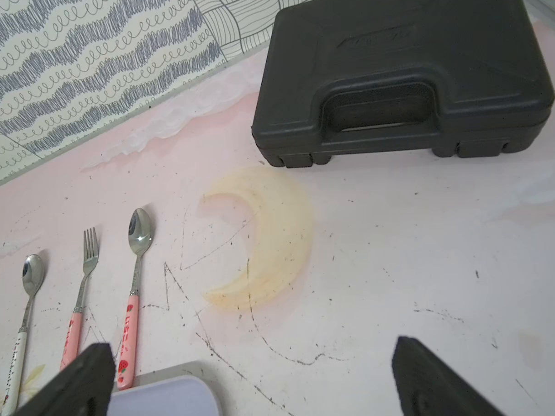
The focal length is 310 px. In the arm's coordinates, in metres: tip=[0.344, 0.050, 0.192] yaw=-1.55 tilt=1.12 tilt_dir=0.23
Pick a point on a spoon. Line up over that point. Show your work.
Spoon: at (142, 224)
Spot straight below the gripper: (342, 392)
Error right in the image ≈ -0.212 m
Error up in the image ≈ 0.161 m
Image right, in the arm's axes = (cos(yaw), sin(yaw)) = (cos(-1.55), sin(-1.55)) = (0.021, -1.000)
Image up, in the arm's axes = (-sin(yaw), cos(yaw)) = (1.000, 0.021)
Move = error right × image right + error up × image up = -0.212 × (0.021, -1.000) + 0.161 × (1.000, 0.021) = (0.157, 0.215) m
Goal = tip + move = (0.344, 0.050) + (0.157, 0.215) = (0.501, 0.265) m
Distance to move = √(0.157² + 0.215²) = 0.266 m
Lined up to begin with (within 0.02 m)? 0.266 ≥ 0.02, so no
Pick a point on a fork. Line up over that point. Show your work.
Fork: at (90, 241)
Spot straight below the gripper: (342, 392)
Error right in the image ≈ -0.307 m
Error up in the image ≈ 0.161 m
Image right, in the arm's axes = (cos(yaw), sin(yaw)) = (cos(-1.55), sin(-1.55)) = (0.021, -1.000)
Image up, in the arm's axes = (-sin(yaw), cos(yaw)) = (1.000, 0.021)
Move = error right × image right + error up × image up = -0.307 × (0.021, -1.000) + 0.161 × (1.000, 0.021) = (0.155, 0.310) m
Goal = tip + move = (0.344, 0.050) + (0.155, 0.310) = (0.499, 0.360) m
Distance to move = √(0.155² + 0.310²) = 0.347 m
Lined up to begin with (within 0.02 m)? 0.347 ≥ 0.02, so no
